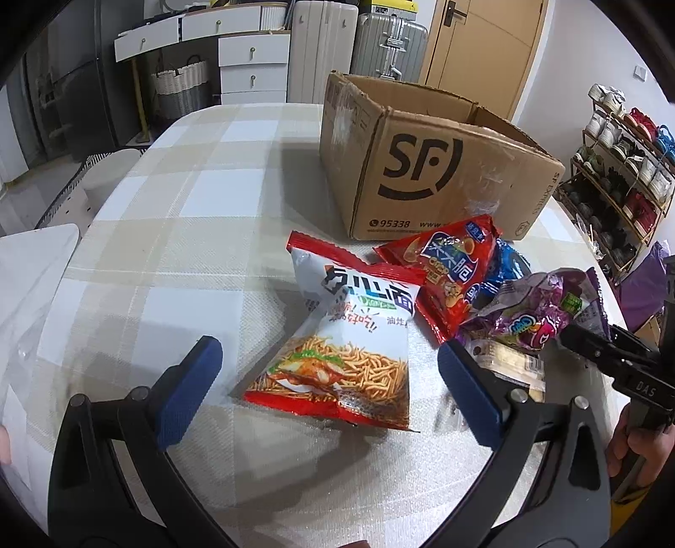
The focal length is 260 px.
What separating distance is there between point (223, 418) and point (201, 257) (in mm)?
118

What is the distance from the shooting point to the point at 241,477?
0.325 feet

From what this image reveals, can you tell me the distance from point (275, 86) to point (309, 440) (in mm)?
1378

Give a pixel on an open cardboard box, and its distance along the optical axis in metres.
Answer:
(421,169), 0.160 metres

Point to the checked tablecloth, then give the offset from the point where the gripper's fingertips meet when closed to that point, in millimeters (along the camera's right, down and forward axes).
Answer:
[176, 218], offset (-138, -77, 75)

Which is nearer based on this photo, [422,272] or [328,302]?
[328,302]

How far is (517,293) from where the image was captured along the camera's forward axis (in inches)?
5.59

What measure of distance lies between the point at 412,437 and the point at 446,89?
2.083 metres

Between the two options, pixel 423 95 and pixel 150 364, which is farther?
pixel 423 95

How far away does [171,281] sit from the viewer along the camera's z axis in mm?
167

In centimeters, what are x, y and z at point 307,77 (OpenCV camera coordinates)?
(-11.0, -90.5, 102.8)

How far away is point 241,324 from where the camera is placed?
0.156 metres

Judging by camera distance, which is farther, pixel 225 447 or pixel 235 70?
pixel 235 70

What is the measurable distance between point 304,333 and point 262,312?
0.054 metres

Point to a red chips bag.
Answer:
(447, 269)

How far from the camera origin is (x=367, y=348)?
0.111 meters

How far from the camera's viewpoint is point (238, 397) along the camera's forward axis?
0.128 metres

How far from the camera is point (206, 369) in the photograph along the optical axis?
9.0cm

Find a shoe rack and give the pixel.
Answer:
[620,169]

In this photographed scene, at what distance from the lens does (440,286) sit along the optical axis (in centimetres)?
16.2

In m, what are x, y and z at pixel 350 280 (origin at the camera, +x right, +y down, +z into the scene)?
(0.010, 0.007, 0.126)
